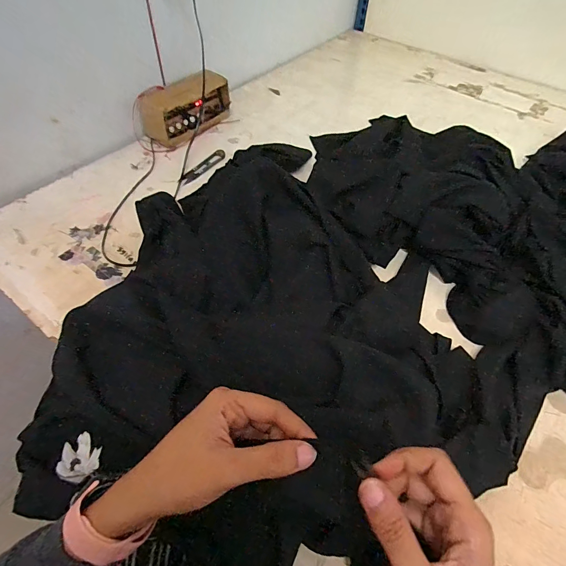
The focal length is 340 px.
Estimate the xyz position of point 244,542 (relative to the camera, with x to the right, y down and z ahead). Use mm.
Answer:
(-42, 283, 373)

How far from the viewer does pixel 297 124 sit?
0.751 m

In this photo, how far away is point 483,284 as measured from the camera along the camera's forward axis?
1.553ft

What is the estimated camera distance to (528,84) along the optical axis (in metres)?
0.917

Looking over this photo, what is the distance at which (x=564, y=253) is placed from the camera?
18.42 inches

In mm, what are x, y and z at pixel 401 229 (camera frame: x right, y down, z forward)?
(177, -81, 511)

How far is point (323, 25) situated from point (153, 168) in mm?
722

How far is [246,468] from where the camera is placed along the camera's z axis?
21.8 cm

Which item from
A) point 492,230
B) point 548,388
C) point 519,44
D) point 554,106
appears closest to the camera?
point 548,388

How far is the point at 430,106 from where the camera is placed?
2.695ft

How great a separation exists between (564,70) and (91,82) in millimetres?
1176

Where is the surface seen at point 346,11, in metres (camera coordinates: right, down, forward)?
(0.191, -0.812, 1.022)

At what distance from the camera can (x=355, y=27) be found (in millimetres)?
1063

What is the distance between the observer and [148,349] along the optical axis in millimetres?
352

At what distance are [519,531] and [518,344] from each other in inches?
7.84

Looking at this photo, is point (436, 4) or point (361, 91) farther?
point (436, 4)

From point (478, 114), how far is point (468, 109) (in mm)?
31

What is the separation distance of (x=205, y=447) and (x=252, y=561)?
24.0 centimetres

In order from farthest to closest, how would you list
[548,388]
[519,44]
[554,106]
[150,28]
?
1. [519,44]
2. [554,106]
3. [150,28]
4. [548,388]

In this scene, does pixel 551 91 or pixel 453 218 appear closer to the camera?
pixel 453 218

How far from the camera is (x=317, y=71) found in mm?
936

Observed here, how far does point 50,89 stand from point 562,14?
1.192m

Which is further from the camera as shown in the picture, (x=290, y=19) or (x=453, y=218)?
(x=290, y=19)
